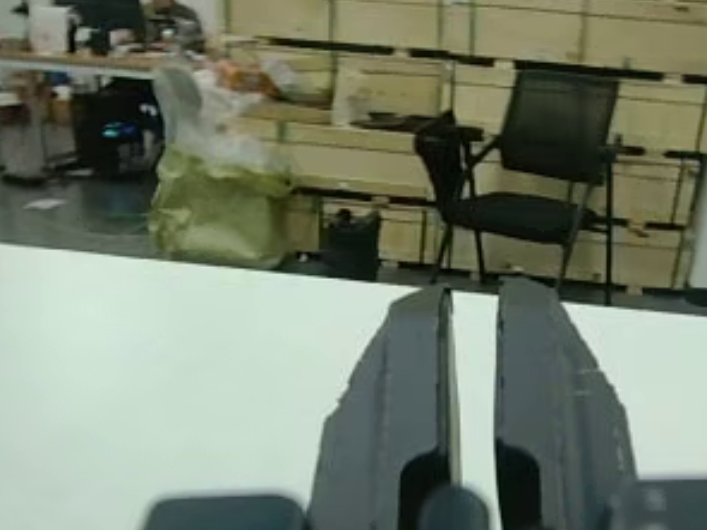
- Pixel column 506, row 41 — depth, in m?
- Pixel column 506, row 41 sits about 2.61m away.
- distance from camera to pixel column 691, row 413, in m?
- Roughly 0.40m.
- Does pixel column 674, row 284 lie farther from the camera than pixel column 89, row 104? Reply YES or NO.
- NO
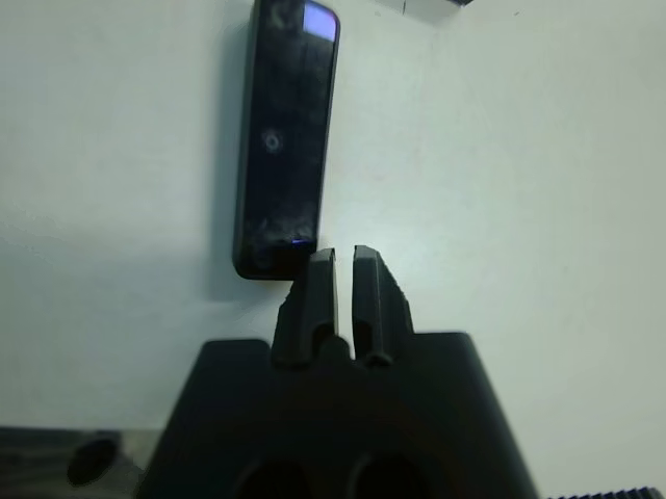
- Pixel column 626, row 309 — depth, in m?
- Pixel column 626, row 309 sits about 0.26m away.
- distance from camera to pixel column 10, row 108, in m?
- Roughly 0.08m.
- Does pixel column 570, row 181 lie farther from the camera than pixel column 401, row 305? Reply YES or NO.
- YES
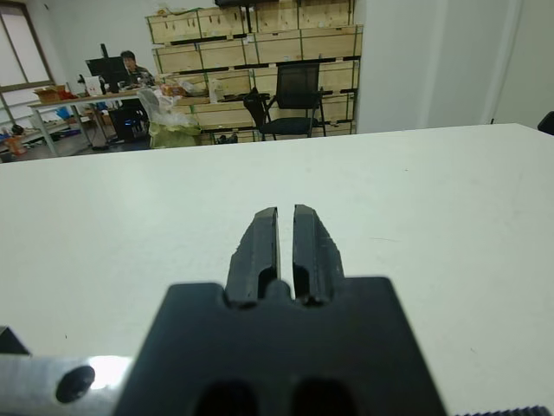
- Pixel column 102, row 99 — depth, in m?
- Pixel column 102, row 99 sits about 2.74m away.
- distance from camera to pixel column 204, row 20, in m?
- Roughly 2.34m.
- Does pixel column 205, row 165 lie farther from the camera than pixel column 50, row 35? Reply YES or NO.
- NO
